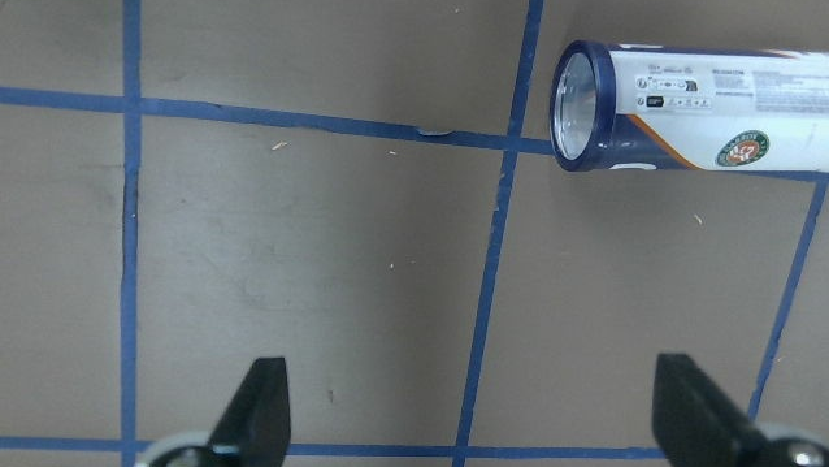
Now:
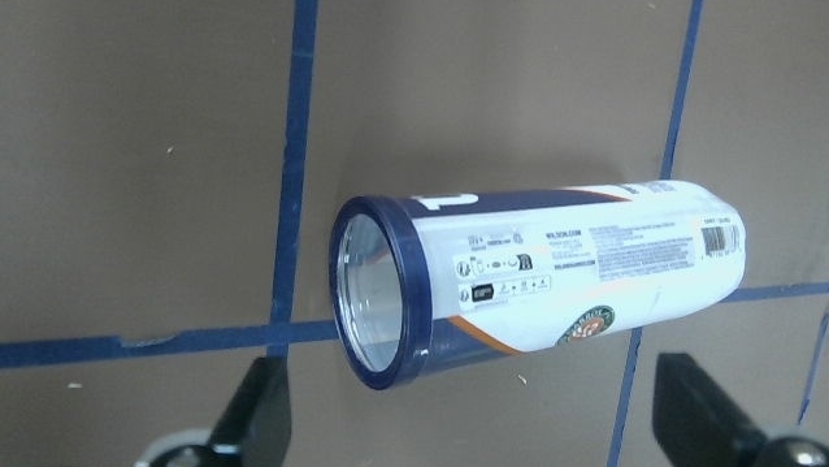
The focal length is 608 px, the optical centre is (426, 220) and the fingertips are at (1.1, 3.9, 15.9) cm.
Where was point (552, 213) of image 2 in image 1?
[722, 59]
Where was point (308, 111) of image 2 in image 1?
out of view
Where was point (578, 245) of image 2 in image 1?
[740, 81]
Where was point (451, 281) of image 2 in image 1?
[632, 91]
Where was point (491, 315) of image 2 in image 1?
[660, 119]
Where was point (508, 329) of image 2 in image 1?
[674, 132]
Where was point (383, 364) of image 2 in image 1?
[577, 153]
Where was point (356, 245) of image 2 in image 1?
[572, 79]
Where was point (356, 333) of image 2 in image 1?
[563, 139]
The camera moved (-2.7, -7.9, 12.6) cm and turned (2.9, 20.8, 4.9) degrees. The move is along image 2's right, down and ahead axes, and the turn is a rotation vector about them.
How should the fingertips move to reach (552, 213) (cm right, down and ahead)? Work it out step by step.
Match in image 1: (722, 59)
Lens distortion: small
Corrected for the turn = (722, 59) rotated by (-2.9, -20.8, -4.9) degrees = (468, 92)
Shift in y = 92 - 213 = -121 px
Pixels from centre = 92 - 220 = -128 px
Depth = (focal length × move down - pixels from centre × move ahead) / shift = (608 × (-7.9) - (-128) × 12.6) / (-121) = (-4803.2 - (-1612.8)) / (-121) = -3190.4 / (-121) = 26.4 cm
Right of the camera = (x - centre x) × depth / focal length = (552 - 426) × 26.4 / 608 = 5.5 cm
Down from the camera = (y - centre y) × depth / focal length = (213 - 220) × 26.4 / 608 = -0.3 cm
From the fingertips = (right, down, depth) - fingertips = (5.5, -0.3, 26.4) - (1.1, 3.9, 15.9) = (4.4, -4.2, 10.5) cm
Would the fingertips close on that exact spot? no
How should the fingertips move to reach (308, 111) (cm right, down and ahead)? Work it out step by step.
Match in image 1: out of view, so can't triangulate
Estimated depth ≈ 25.6 cm
Right of the camera = (x - centre x) × depth / focal length = (308 - 426) × 25.6 / 608 = -5.0 cm
Down from the camera = (y - centre y) × depth / focal length = (111 - 220) × 25.6 / 608 = -4.6 cm
From the fingertips = (right, down, depth) - fingertips = (-5.0, -4.6, 25.6) - (1.1, 3.9, 15.9) = (-6.1, -8.5, 9.7) cm
Would the fingertips close on that exact spot? no
